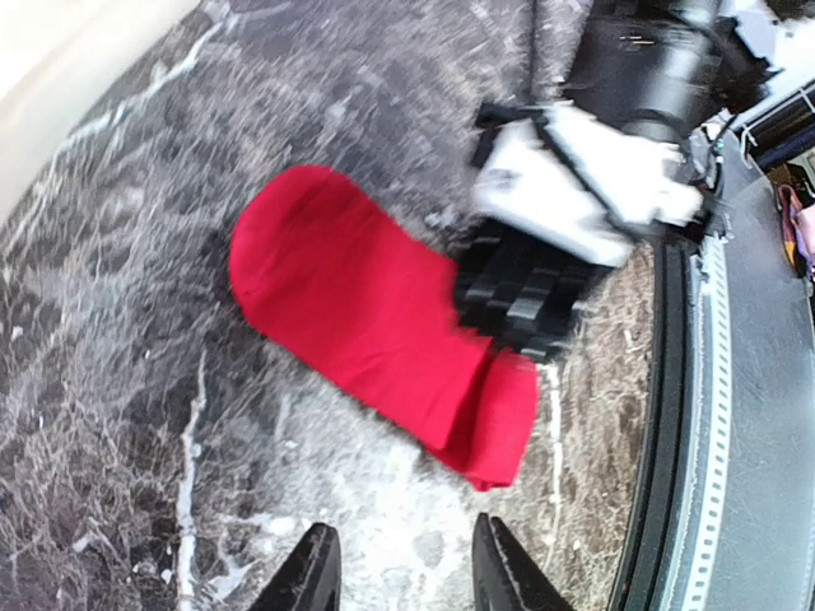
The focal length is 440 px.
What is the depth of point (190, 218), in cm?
16.4
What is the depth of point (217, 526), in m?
0.14
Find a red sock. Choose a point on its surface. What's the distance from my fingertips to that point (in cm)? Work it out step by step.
Where the fingertips would meet: at (406, 535), depth ≈ 9.0 cm
Red sock: at (333, 280), depth ≈ 17.4 cm
Ahead = object depth - fingertip depth = 17.4 - 9.0 = 8.4 cm
Right of the fingertips ≈ -2.8 cm
Down from the fingertips ≈ -6.2 cm
Straight-line distance = √(ahead² + right² + down²) = √(8.4² + (-2.8)² + (-6.2)²) = 10.8 cm
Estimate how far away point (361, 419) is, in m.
0.17
